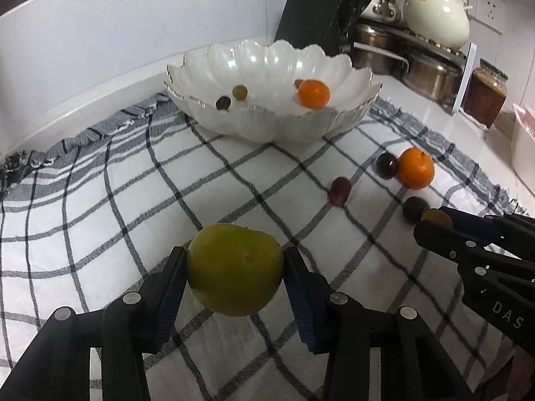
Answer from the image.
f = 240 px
**Question:** The large green fruit at (234, 265) — how wide is it in reality, in inches? Number only.
**Answer:** 1.7

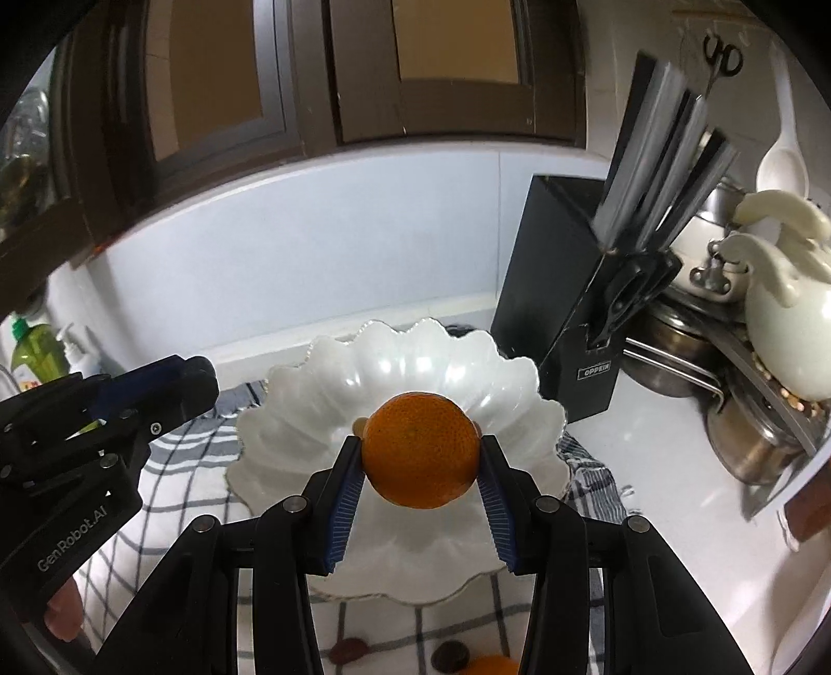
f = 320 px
**Question:** The round orange at (419, 450) — how wide is it in reality, in inches? Number only.
**Answer:** 1.6

